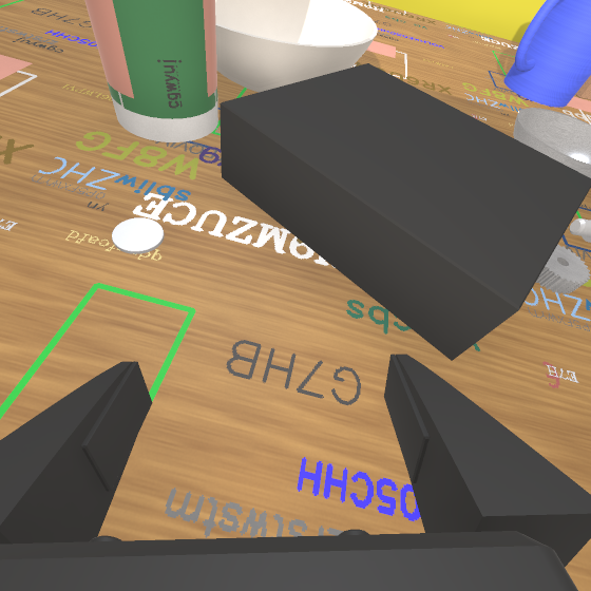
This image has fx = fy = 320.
The nearer to the camera, of the mug located at x=553, y=54 and the box located at x=403, y=196, is the box.
In the real scene, the mug located at x=553, y=54 and the coin located at x=137, y=235 are separated by 452 millimetres, point to point.
Measured from the camera, the gear located at x=564, y=271 is 180 millimetres away.
